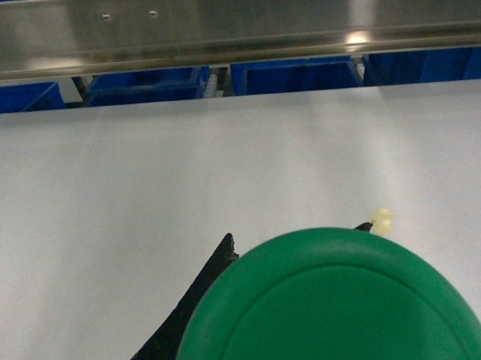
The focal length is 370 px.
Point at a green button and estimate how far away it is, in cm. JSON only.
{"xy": [339, 305], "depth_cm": 7.2}
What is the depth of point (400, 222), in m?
0.394
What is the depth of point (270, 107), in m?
0.542
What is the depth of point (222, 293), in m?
0.076
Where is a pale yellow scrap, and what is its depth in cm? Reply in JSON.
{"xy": [381, 219], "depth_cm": 39.9}
